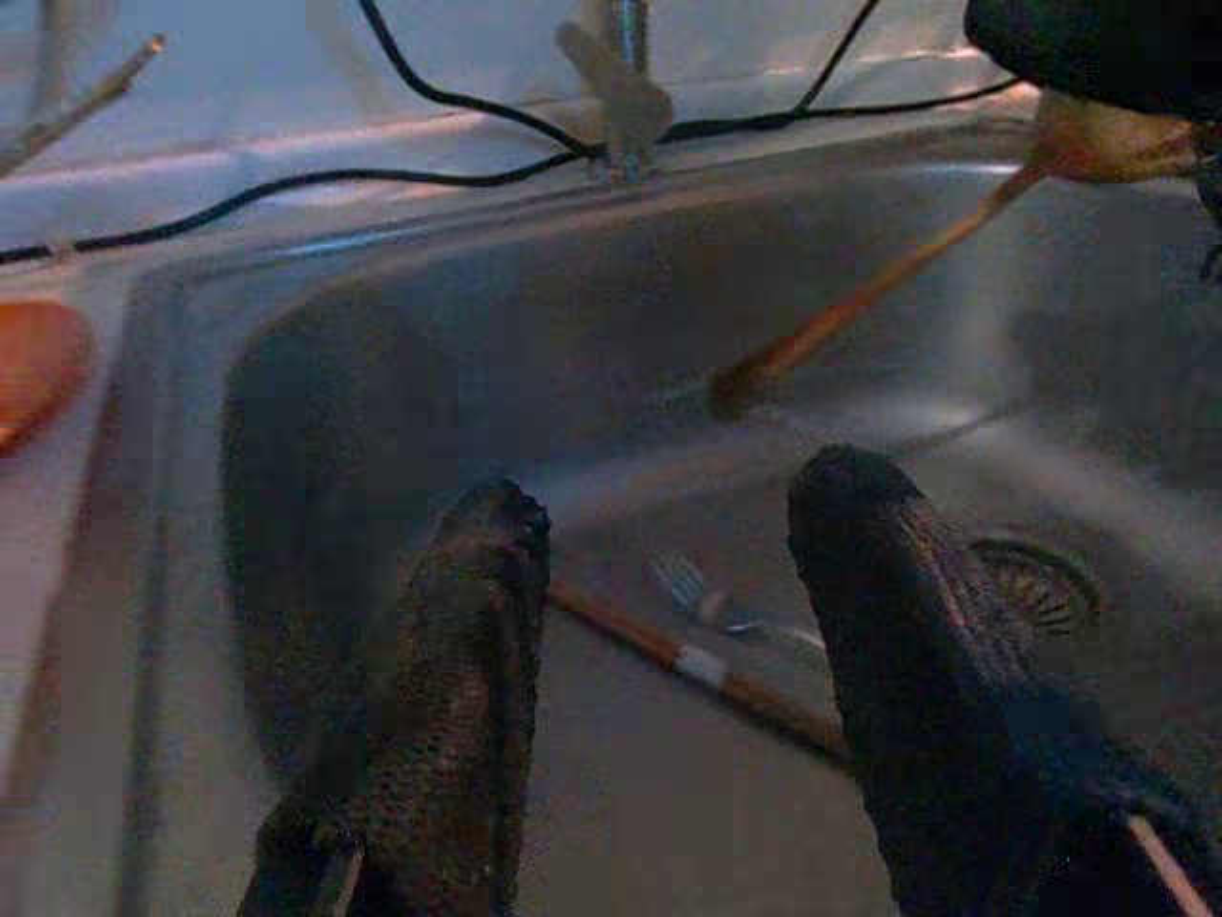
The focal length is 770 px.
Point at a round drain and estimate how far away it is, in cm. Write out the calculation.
Position in the image: (1051, 593)
Edge pixels: (992, 539), (1092, 633)
Size in pixels = √((1092 - 992)² + (633 - 539)²) = 137 px
Real size ≈ 7.3 cm
Depth = focal length × real size / size in pixels = 770 × 7.3 / 137 = 41.0 cm
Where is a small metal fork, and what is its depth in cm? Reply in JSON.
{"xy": [707, 602], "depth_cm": 41.2}
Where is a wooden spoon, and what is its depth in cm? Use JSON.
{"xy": [44, 335], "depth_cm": 26.9}
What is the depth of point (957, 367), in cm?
50.0
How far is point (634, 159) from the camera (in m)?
0.43
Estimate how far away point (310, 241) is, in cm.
37.8
